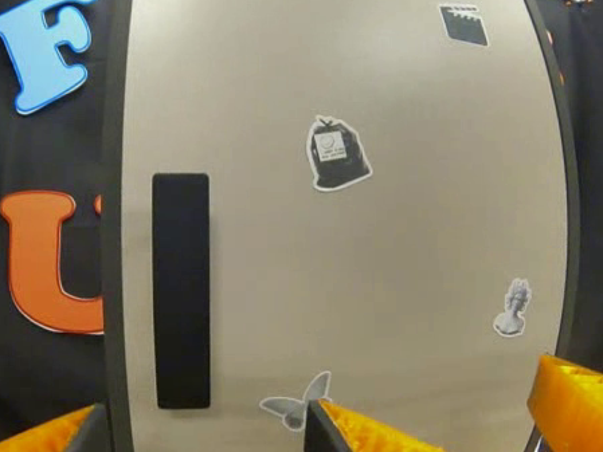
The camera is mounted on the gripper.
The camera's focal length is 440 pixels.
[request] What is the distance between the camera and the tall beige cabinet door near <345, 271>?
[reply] 272 mm
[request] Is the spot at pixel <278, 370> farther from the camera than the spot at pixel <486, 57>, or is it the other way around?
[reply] The spot at pixel <486, 57>
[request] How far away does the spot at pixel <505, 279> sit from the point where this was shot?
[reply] 308 mm
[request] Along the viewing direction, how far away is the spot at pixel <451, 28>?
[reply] 301 mm
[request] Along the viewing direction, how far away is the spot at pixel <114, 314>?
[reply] 240 mm
